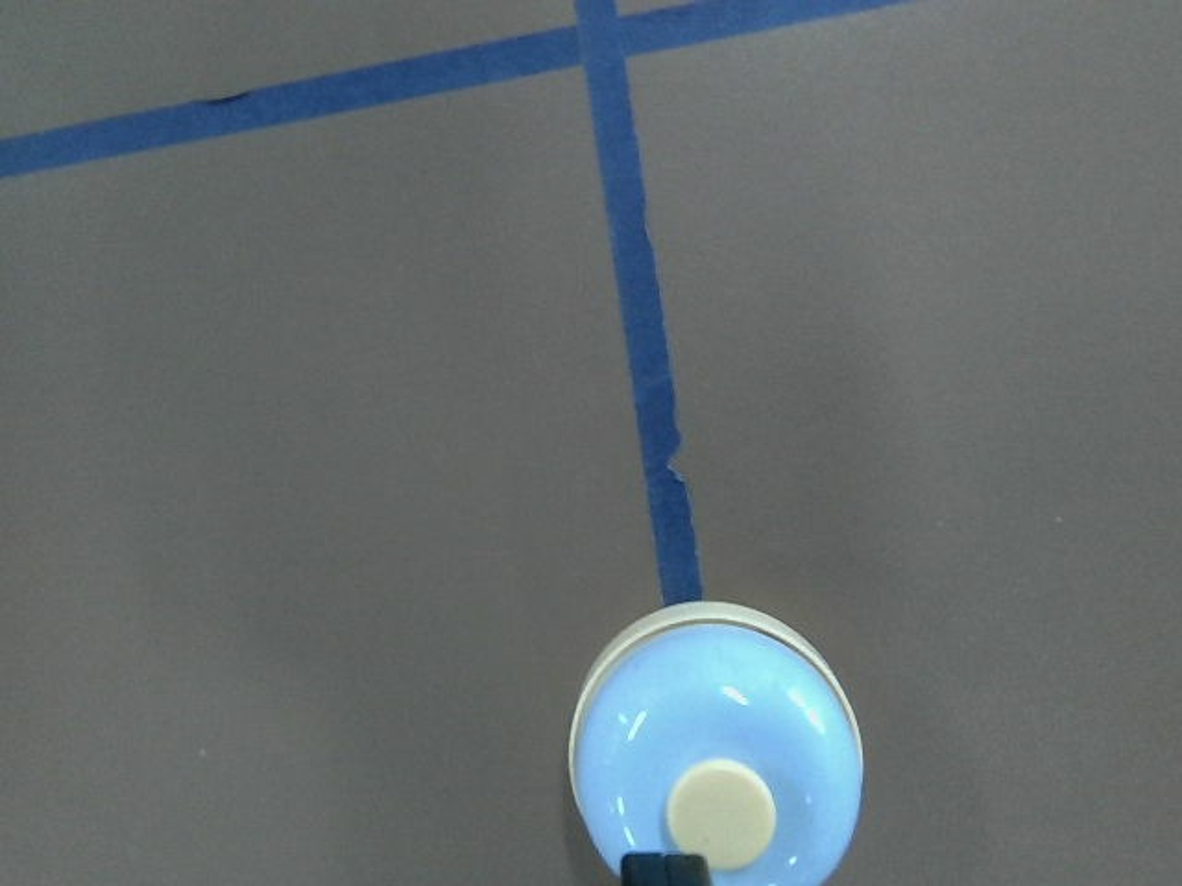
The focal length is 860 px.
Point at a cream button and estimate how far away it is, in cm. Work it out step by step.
Position in the image: (721, 813)
Edges: (667, 814), (774, 814)
Apparent size = 774 - 667 = 107 px
Real size ≈ 2.0 cm
Distance = focal length × real size / apparent size = 860 × 2.0 / 107 = 16.1 cm
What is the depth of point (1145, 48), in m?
0.195
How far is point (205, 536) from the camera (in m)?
0.215
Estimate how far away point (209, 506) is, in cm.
21.5
